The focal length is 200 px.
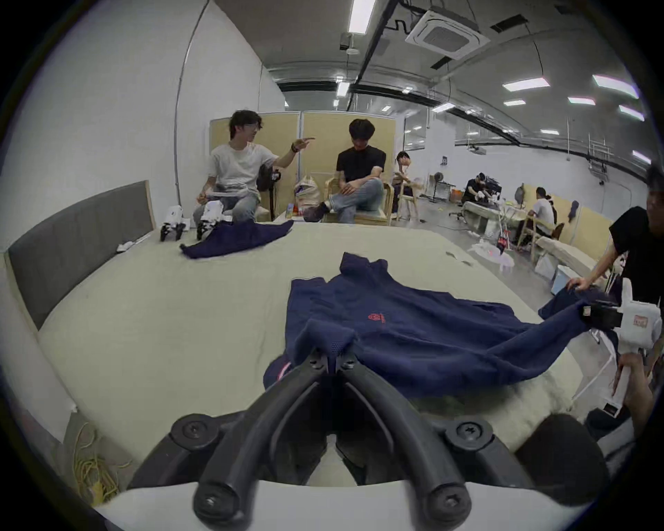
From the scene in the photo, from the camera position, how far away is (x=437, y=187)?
21.601 ft

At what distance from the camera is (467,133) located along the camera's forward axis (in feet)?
18.503

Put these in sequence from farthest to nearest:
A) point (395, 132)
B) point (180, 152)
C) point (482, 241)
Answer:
point (395, 132) → point (180, 152) → point (482, 241)

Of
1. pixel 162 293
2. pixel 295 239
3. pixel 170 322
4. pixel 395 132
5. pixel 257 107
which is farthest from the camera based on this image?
pixel 257 107

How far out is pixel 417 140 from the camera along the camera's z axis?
610.2 centimetres

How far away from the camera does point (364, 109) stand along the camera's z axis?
5.523 meters

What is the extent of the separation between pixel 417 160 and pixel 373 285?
7.850 meters

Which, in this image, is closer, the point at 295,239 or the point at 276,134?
the point at 295,239

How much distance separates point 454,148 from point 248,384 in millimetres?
9193

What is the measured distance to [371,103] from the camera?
5.407m

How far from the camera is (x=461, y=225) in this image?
350.1 centimetres

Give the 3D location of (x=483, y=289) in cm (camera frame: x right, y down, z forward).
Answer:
(54.4, 8.2, 56.4)

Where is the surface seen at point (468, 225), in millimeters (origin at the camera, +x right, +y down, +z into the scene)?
(3020, -903, 3628)

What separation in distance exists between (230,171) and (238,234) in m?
0.838

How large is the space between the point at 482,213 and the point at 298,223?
3807 millimetres

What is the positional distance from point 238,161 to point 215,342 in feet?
4.611

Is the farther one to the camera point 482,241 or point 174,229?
point 482,241

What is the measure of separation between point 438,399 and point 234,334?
0.402 meters

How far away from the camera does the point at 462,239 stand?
2662mm

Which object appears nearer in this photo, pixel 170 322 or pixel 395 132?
pixel 170 322

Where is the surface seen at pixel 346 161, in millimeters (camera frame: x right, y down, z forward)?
(126, -936, 1596)

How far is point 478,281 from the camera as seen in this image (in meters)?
0.611

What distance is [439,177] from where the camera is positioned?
6.158m
